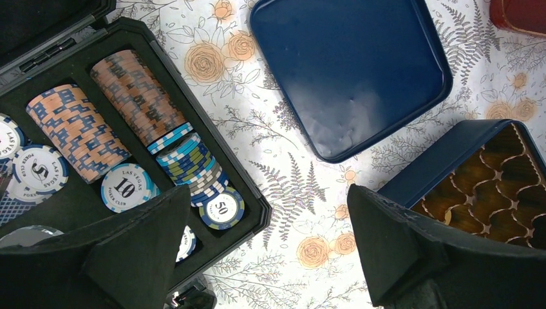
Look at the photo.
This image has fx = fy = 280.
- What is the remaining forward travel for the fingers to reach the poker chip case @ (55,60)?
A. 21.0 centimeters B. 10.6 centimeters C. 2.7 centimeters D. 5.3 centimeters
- B
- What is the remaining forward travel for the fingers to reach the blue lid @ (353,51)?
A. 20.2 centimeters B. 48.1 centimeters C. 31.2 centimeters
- A
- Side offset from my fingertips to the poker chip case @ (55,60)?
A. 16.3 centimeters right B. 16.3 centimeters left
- B
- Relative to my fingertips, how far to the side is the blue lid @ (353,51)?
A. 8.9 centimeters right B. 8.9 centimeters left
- A
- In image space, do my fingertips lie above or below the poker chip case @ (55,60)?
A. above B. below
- B
